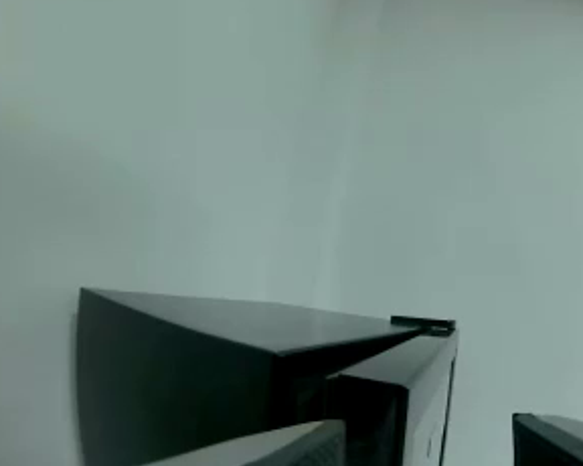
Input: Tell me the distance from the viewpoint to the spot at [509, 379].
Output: 62.7 cm
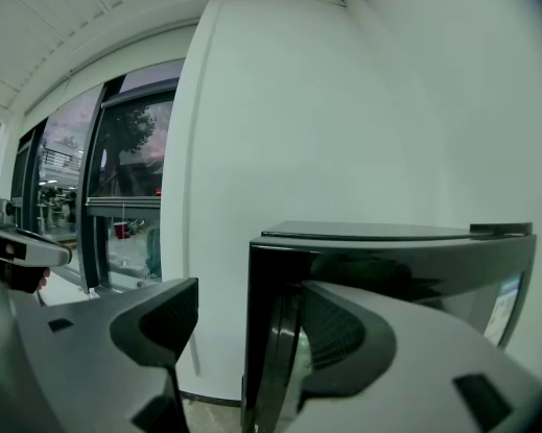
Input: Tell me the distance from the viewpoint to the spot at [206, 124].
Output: 50.2 cm
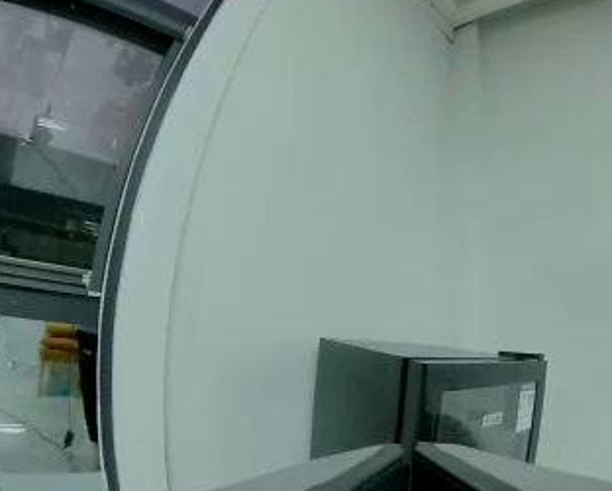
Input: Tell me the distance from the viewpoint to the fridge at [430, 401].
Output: 35.5 cm
